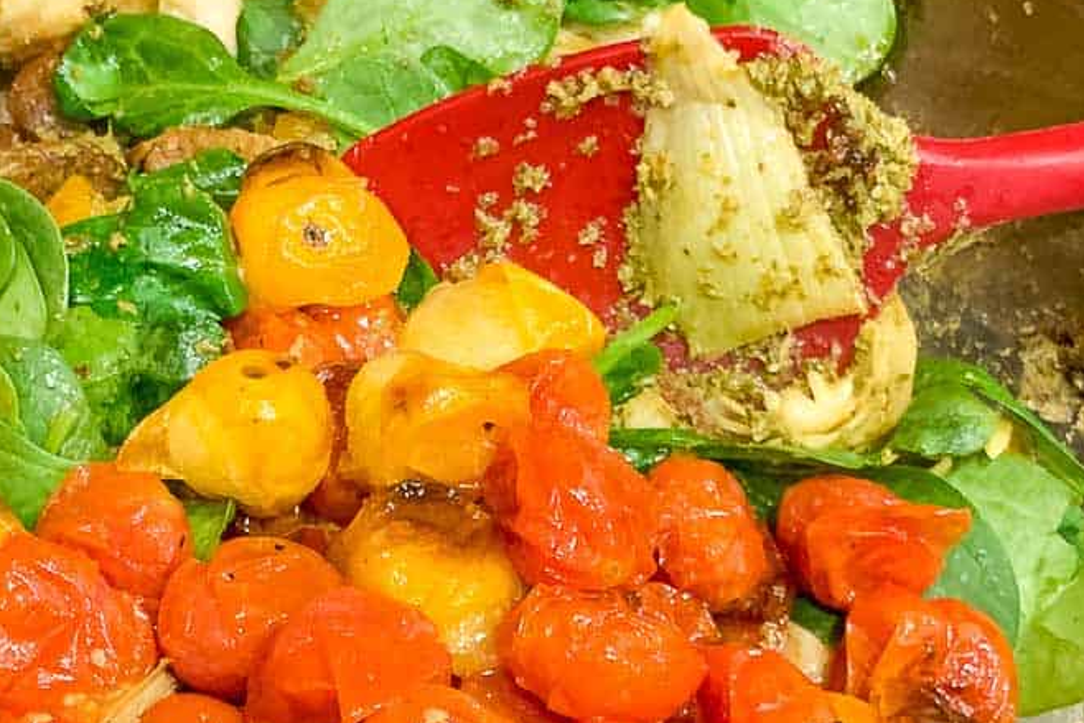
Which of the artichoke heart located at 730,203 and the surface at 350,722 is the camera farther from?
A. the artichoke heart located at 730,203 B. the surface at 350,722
A
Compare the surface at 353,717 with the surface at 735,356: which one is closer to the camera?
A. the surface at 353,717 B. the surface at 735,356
A
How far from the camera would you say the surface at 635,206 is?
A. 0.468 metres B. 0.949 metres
A
